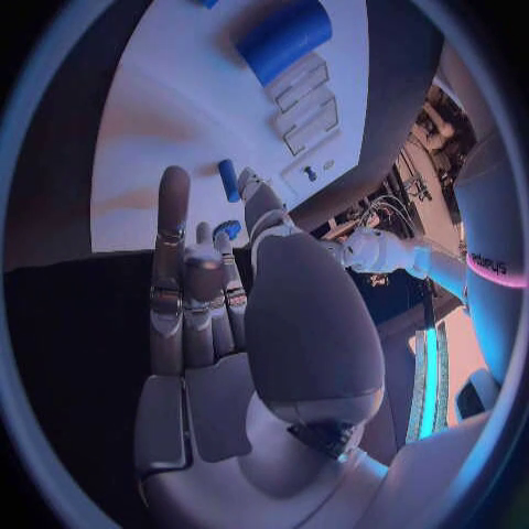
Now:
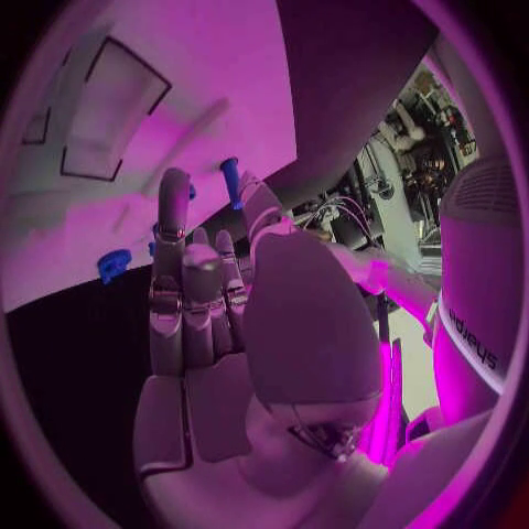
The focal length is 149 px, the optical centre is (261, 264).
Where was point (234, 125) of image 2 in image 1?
[338, 143]
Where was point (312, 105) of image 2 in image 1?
[372, 131]
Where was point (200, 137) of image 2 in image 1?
[324, 147]
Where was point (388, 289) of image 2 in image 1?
[430, 272]
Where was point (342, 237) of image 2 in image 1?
hidden
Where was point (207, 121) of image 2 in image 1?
[330, 140]
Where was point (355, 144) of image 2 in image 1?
[394, 152]
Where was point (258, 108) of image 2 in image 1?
[350, 135]
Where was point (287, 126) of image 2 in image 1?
[358, 144]
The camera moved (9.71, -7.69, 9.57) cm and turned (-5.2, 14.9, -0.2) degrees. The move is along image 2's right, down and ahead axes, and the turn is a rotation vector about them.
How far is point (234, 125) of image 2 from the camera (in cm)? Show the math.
Same point in image 1: (338, 143)
Lens distortion: too large to triangulate
Depth by eye ≈ 10.6 cm
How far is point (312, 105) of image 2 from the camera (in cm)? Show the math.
Same point in image 1: (372, 131)
Lens distortion: too large to triangulate
Depth by eye ≈ 11.6 cm
